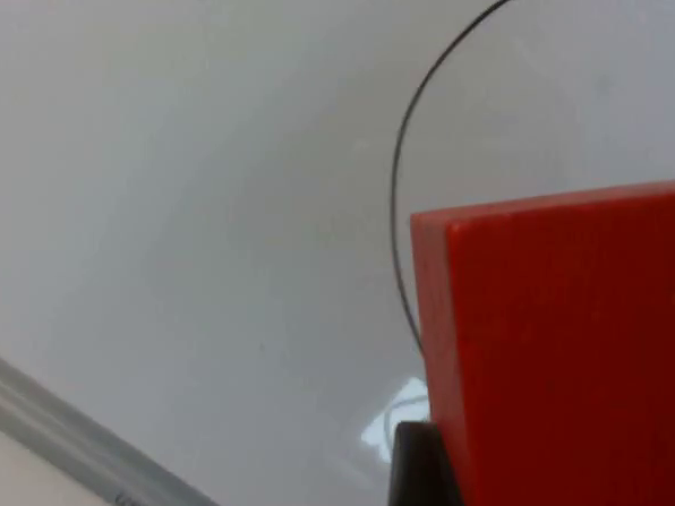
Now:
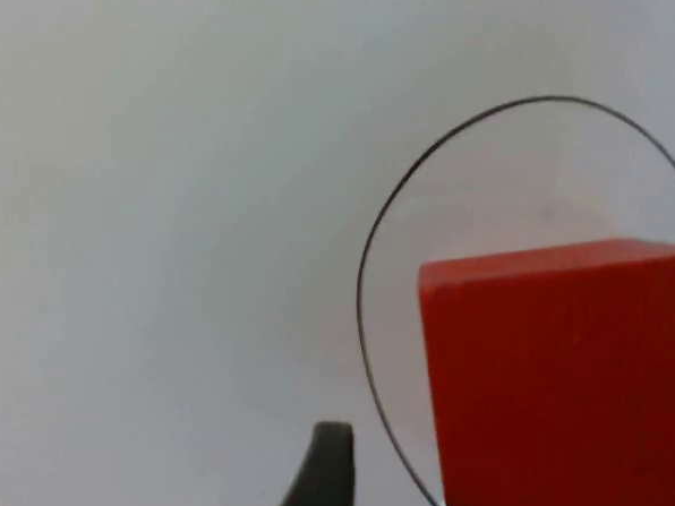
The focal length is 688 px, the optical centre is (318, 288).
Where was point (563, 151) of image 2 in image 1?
[621, 30]
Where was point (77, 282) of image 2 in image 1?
[83, 109]
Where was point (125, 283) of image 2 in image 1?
[136, 116]
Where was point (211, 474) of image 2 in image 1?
[209, 330]
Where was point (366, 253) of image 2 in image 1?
[403, 114]
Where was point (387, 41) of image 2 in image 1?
out of view
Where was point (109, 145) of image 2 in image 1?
out of view
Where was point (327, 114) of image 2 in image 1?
out of view
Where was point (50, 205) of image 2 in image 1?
[60, 18]
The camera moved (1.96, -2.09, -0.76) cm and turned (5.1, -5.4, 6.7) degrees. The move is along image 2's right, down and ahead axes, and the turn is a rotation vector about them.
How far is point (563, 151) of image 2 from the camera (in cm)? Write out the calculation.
Same point in image 1: (621, 30)
Lens distortion: small
With the camera's turn undone = (621, 30) rotated by (-5.1, 5.4, -6.7) degrees = (661, 51)
Shift in y = 51 - 151 = -100 px
Pixels from centre = 51 - 288 = -237 px
Depth = (focal length * move down - pixels from centre * move ahead) / shift = (688 * (-2.09) - (-237) * (-0.76)) / (-100) = (-1437.92 - 180.12) / (-100) = -1618.04 / (-100) = 16.2 cm
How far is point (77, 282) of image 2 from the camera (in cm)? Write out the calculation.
Same point in image 1: (83, 109)
Lens distortion: small
With the camera's turn undone = (83, 109) rotated by (-5.1, 5.4, -6.7) degrees = (142, 200)
Shift in y = 200 - 282 = -82 px
Pixels from centre = 200 - 288 = -88 px
Depth = (focal length * move down - pixels from centre * move ahead) / shift = (688 * (-2.09) - (-88) * (-0.76)) / (-82) = (-1437.92 - 66.88) / (-82) = -1504.8 / (-82) = 18.4 cm
